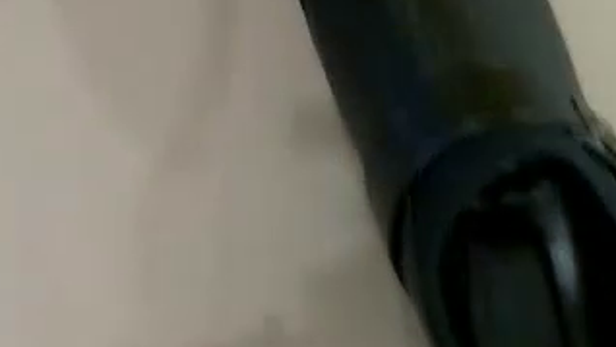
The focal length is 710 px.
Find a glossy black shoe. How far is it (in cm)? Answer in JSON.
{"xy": [496, 179], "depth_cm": 18.0}
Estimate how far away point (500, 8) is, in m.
0.210
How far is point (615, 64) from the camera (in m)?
0.274
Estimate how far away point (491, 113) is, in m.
0.187
